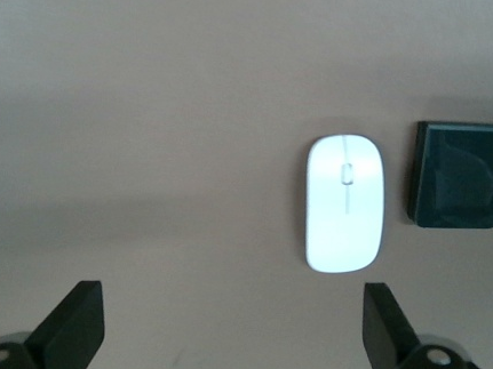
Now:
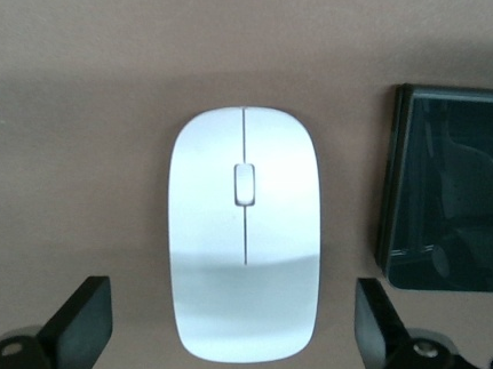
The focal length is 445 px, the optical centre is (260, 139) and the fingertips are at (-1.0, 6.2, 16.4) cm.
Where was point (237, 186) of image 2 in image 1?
[343, 175]
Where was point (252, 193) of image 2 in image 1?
[350, 178]
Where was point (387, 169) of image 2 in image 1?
[413, 164]
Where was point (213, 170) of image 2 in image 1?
[331, 167]
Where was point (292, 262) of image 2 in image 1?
[369, 213]
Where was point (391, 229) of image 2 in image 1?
[417, 197]
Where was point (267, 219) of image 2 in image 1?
[357, 191]
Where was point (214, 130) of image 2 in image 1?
[330, 147]
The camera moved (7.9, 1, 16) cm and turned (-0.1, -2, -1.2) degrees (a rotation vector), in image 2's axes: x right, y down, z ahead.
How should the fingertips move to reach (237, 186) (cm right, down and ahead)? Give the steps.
Same point in image 1: (343, 175)
Lens distortion: small
With the camera's turn undone = (343, 175) rotated by (0.1, 2, 1.2) degrees = (358, 176)
Shift in x = 358 − 237 = 121 px
Pixels from centre = 358 − 260 = 98 px
Depth = (focal length × move right − pixels from centre × move ahead) ÷ shift = (445 × 7.9 − 98 × 16) ÷ 121 = (3515.5 − 1568) ÷ 121 = 1947.5 ÷ 121 = 16.1 cm
Right of the camera = (x − centre x) × depth ÷ focal length = (237 − 260) × 16.1 ÷ 445 = -0.8 cm
Down from the camera = (y − centre y) × depth ÷ focal length = (186 − 139) × 16.1 ÷ 445 = 1.7 cm
From the fingertips = (right, down, depth) − fingertips = (-0.8, 1.7, 16.1) − (-1.0, 6.2, 16.4) = (0.2, -4.5, -0.3) cm
Between the fingers? no
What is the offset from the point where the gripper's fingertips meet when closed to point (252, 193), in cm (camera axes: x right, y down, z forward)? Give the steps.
Same point in image 1: (350, 178)
Lens distortion: small
With the camera's turn undone = (350, 178) rotated by (0.1, 2, 1.2) degrees = (365, 180)
Shift in x = 365 − 252 = 113 px
Pixels from centre = 365 − 260 = 105 px
Depth = (focal length × move right − pixels from centre × move ahead) ÷ shift = (445 × 7.9 − 105 × 16) ÷ 113 = (3515.5 − 1680) ÷ 113 = 1835.5 ÷ 113 = 16.2 cm
Right of the camera = (x − centre x) × depth ÷ focal length = (252 − 260) × 16.2 ÷ 445 = -0.3 cm
Down from the camera = (y − centre y) × depth ÷ focal length = (193 − 139) × 16.2 ÷ 445 = 2.0 cm
From the fingertips = (right, down, depth) − fingertips = (-0.3, 2.0, 16.2) − (-1.0, 6.2, 16.4) = (0.7, -4.2, -0.2) cm
Between the fingers? no
